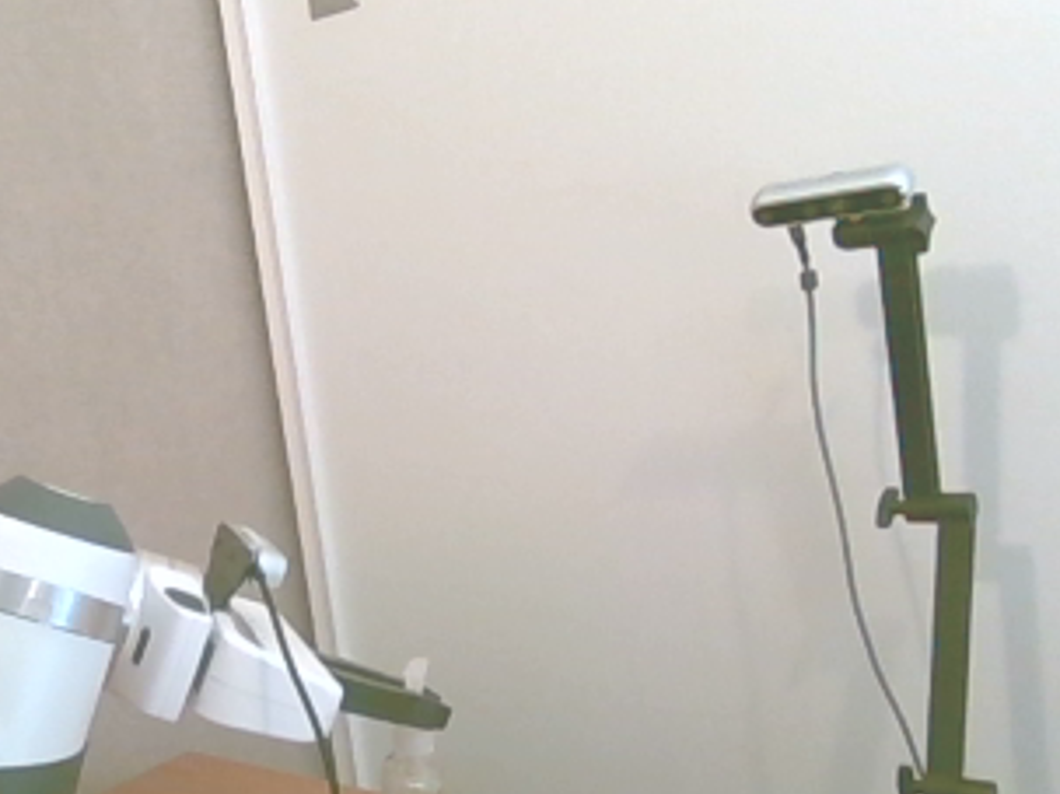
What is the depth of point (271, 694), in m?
0.758
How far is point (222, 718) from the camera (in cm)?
75.9
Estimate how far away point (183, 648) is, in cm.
75.2
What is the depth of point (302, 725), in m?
0.765
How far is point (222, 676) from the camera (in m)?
0.756
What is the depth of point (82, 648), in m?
0.698
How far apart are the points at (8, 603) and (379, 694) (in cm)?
26.1
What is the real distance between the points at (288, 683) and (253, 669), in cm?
2.1
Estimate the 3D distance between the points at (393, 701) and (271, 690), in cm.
12.7
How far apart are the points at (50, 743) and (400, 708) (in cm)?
25.0
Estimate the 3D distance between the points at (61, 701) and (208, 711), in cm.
9.4
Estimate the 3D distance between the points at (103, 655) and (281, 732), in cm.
11.0
